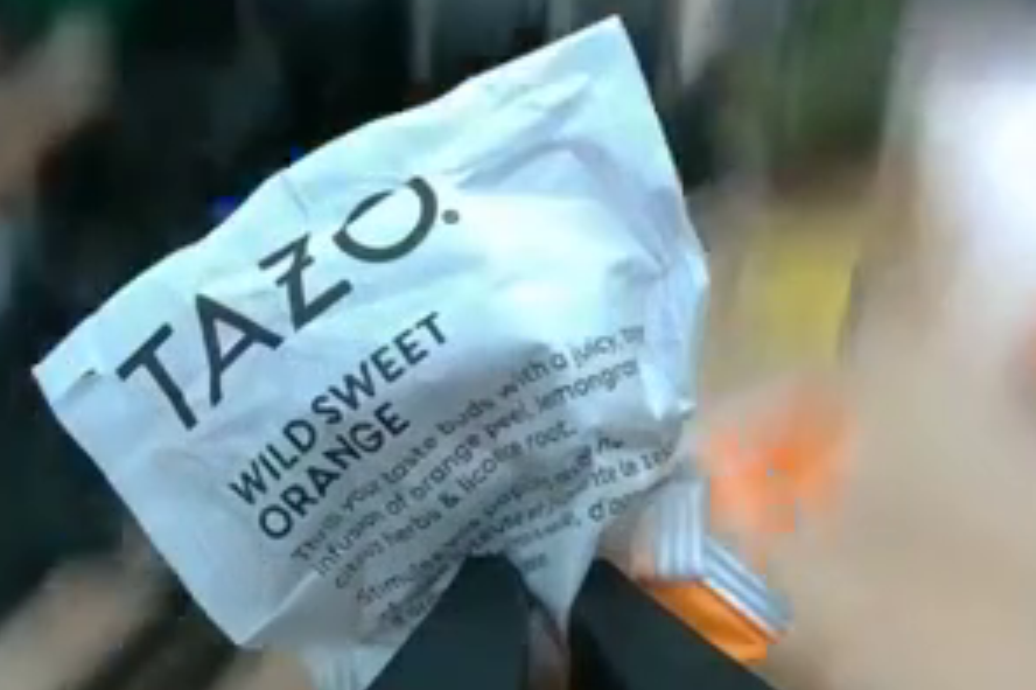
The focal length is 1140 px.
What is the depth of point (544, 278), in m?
0.102
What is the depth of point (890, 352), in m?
0.570
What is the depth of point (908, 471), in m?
0.520
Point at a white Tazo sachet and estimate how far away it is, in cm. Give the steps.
Position in the image: (393, 330)
Edges: (135, 517), (701, 266)
Apparent span = √((701 − 135)² + (517 − 266)²) = 619 px
True span ≈ 6.0 cm
Distance from the camera = focal length × true span ÷ apparent span = 1140 × 6.0 ÷ 619 = 11.1 cm
